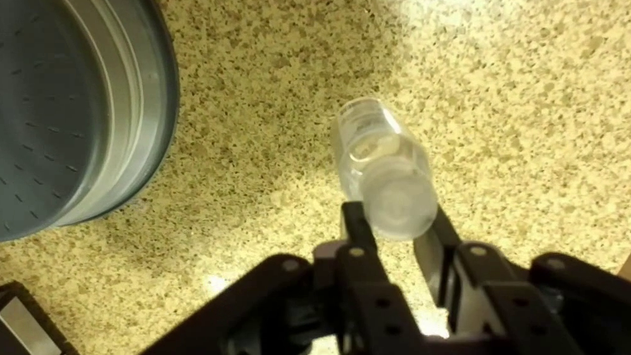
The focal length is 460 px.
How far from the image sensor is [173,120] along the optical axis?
1.219 ft

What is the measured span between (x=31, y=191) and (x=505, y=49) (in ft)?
1.151

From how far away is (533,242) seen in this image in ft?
1.352

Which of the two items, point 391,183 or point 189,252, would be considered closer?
point 391,183

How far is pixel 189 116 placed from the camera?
37.5 centimetres

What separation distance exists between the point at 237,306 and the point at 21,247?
0.412 meters

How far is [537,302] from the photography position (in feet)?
0.326

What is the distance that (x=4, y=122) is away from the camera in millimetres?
292

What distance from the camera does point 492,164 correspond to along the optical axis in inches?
15.19

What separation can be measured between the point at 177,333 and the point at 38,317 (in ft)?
1.476

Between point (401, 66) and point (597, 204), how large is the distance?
20.9 centimetres

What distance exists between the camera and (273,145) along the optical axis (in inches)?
15.08

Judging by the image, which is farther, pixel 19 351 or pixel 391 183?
pixel 19 351

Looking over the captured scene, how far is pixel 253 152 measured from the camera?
38.6 centimetres

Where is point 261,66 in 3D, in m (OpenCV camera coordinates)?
(-0.042, -0.085, 0.359)

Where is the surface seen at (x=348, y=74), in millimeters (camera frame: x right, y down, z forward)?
(25, -79, 360)

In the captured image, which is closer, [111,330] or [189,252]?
[189,252]
